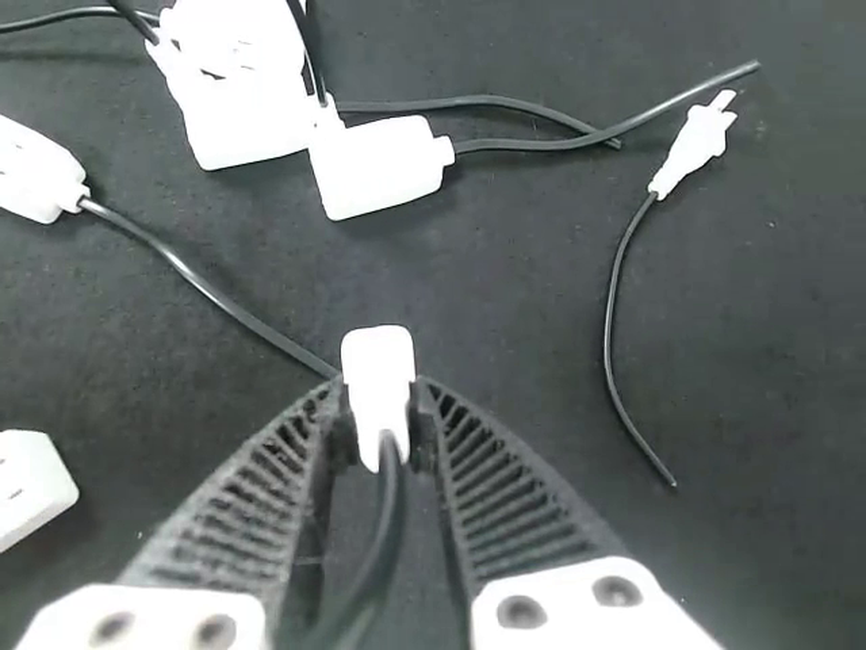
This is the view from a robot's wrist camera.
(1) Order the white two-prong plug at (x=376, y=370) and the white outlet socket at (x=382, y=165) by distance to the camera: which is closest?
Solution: The white two-prong plug.
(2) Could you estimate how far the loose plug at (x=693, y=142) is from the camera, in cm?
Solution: 25.2 cm.
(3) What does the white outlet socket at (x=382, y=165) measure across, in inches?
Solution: 1.3 in.
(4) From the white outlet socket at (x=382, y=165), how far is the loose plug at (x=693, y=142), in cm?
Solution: 12.7 cm.
